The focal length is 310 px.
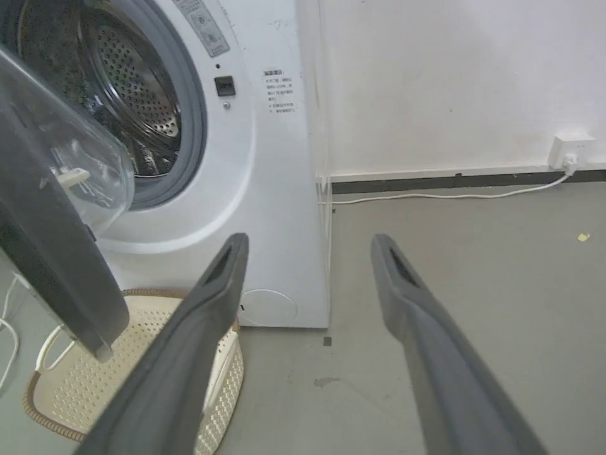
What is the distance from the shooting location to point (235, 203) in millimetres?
446

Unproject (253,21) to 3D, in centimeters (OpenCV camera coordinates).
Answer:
(-5.0, -20.7, 30.3)

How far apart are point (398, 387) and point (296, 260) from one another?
290 mm

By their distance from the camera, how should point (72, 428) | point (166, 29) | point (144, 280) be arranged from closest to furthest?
point (166, 29)
point (72, 428)
point (144, 280)

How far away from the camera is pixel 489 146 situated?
90.1 cm

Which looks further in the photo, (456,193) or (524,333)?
(456,193)

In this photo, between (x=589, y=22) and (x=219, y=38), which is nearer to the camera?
(x=219, y=38)

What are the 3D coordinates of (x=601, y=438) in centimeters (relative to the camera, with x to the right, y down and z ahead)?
(44.8, 31.6, 43.6)

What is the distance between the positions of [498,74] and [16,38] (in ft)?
3.23

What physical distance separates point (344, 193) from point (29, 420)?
0.94 meters

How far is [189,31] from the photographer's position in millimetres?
331

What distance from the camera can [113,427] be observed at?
0.169 feet

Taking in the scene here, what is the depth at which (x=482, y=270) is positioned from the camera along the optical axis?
0.72 meters

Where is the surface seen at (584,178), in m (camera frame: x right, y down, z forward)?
(0.871, -0.151, 0.931)

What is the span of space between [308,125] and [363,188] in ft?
2.22

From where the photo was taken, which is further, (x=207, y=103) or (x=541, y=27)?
(x=541, y=27)

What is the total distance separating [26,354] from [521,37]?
1.39 m

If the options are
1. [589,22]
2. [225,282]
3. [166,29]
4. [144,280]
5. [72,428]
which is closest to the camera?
[225,282]

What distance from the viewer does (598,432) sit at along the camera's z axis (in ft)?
1.45

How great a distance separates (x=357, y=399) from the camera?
530 millimetres

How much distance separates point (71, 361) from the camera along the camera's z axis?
1.661 ft

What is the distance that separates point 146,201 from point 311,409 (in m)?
0.44

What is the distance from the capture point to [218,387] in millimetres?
421
